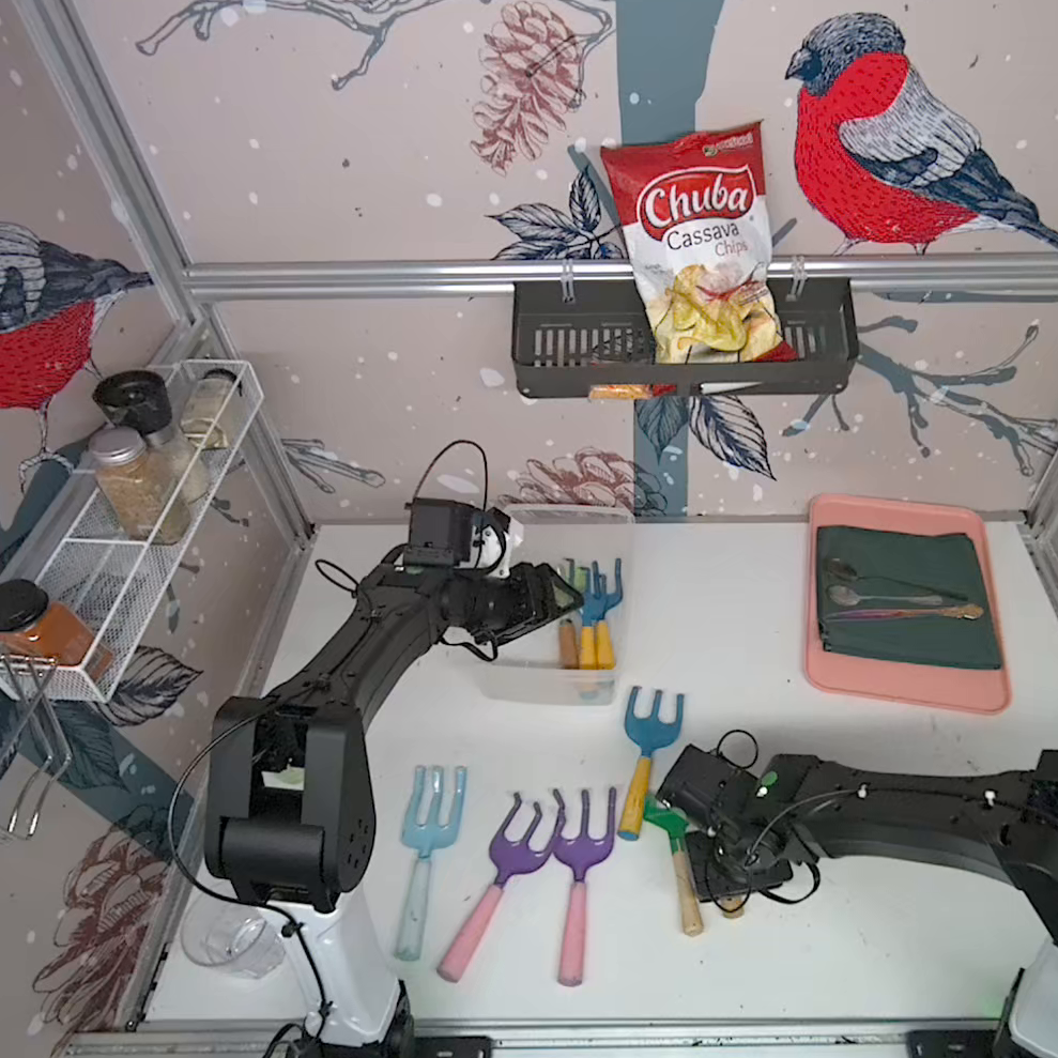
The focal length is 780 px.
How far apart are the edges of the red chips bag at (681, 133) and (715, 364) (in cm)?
24.2
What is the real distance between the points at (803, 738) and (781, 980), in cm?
29.8
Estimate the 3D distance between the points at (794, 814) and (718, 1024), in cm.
34.5
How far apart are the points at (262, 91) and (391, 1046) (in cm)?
93.8
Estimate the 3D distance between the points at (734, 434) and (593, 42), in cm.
54.3
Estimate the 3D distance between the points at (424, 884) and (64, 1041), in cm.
36.4
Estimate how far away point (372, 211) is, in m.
0.92
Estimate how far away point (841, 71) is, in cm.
81.8
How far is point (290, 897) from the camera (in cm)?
53.1
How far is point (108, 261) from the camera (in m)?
0.85
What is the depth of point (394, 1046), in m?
0.66
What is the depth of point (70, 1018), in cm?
77.6
